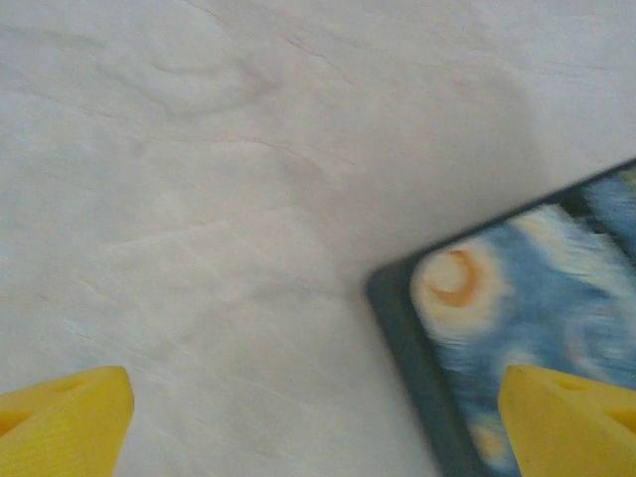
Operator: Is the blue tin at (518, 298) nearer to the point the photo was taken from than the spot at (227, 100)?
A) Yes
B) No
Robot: A
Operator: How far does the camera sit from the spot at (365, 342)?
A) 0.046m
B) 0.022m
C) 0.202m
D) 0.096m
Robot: C
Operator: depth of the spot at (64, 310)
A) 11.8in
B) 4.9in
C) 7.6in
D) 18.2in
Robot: C
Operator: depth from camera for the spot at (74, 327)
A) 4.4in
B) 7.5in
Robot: B
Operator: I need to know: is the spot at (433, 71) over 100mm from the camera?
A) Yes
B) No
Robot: A
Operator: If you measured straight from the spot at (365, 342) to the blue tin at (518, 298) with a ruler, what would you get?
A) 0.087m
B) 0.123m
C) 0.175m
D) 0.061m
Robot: A
